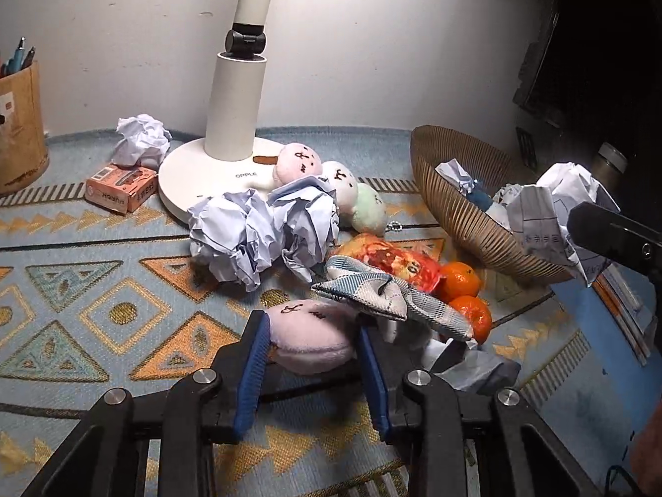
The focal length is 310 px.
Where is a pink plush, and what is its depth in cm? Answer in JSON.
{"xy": [309, 333], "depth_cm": 11.7}
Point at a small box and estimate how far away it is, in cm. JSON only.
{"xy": [118, 190], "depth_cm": 20.9}
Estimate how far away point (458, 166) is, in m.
0.31
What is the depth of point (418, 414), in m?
0.07
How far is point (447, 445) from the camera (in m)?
0.05
